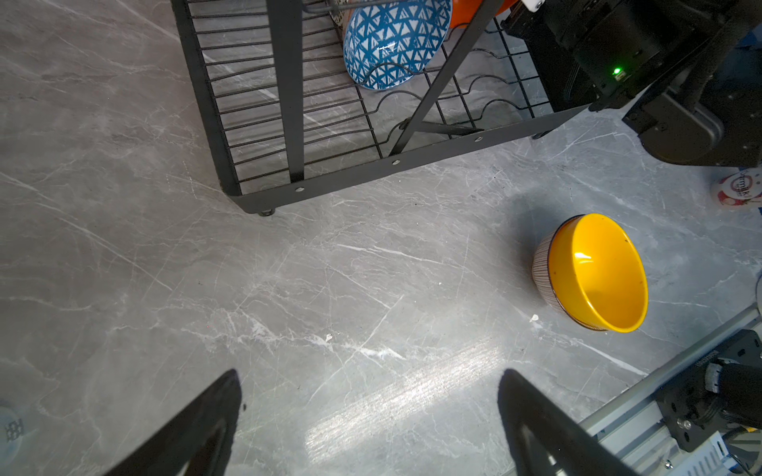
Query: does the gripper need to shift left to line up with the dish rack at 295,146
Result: yes
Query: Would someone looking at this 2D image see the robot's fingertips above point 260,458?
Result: Yes.
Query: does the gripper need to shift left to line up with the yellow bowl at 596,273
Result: no
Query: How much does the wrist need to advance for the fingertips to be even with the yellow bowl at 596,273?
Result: The axial distance from the jaws to the yellow bowl at 596,273 is 19.2 cm.
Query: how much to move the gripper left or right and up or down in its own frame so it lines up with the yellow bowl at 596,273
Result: The alignment correction needed for the yellow bowl at 596,273 in the tool frame is 25.7 cm to the right and 8.9 cm down.
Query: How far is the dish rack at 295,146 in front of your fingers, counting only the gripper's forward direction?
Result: Projected onto the approach axis, the distance from the fingertips to the dish rack at 295,146 comes to 11.8 cm.
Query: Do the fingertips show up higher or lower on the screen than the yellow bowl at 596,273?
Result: The fingertips are lower in the shot.
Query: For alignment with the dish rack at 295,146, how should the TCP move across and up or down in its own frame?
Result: The in-plane displacement from the gripper axis to the dish rack at 295,146 amounts to 5.2 cm to the left and 5.7 cm up.
